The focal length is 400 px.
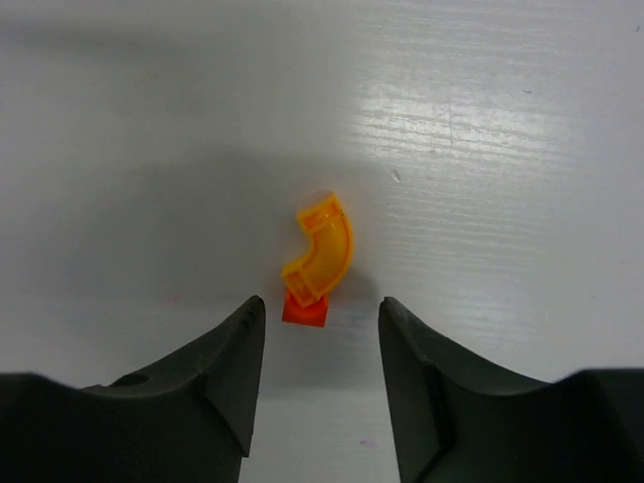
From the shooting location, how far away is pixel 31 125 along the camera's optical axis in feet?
0.444

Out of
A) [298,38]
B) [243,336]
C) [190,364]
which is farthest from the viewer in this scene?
[298,38]

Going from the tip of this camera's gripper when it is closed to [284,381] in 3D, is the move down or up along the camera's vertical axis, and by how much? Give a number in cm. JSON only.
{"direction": "down", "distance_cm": 3.6}

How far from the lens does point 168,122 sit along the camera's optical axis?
13.6 cm

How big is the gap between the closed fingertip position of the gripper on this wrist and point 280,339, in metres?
0.029

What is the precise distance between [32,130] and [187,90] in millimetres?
57

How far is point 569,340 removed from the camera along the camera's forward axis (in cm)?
16.9

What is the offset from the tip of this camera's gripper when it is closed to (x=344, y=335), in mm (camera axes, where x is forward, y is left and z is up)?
(17, -9, -15)

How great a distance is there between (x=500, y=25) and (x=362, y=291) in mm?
105

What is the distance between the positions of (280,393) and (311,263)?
6.5 centimetres

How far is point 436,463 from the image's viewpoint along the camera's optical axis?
7.3 centimetres

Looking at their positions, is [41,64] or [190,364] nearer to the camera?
[190,364]

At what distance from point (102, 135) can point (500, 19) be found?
0.141 meters

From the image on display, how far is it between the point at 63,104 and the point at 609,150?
194 millimetres

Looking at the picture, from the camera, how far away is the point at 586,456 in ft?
0.121

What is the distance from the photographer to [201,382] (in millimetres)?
73

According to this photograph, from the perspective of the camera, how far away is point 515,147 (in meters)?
0.142

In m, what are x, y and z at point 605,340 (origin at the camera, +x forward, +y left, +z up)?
(0.170, -0.121, -0.042)

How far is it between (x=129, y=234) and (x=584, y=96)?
172 mm

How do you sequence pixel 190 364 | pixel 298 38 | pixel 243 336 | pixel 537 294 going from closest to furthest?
pixel 190 364 < pixel 243 336 < pixel 298 38 < pixel 537 294

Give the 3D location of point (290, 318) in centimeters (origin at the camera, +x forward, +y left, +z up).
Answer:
(15.3, 1.4, -2.9)

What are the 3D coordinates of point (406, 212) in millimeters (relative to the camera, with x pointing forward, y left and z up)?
(149, -30, 12)

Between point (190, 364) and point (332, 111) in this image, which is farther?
point (332, 111)

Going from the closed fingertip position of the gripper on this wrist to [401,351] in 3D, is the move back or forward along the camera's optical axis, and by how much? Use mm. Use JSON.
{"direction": "back", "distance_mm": 46}

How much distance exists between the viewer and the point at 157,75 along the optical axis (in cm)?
13.2

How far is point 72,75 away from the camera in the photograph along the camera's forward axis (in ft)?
0.429

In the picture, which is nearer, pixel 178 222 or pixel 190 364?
pixel 190 364
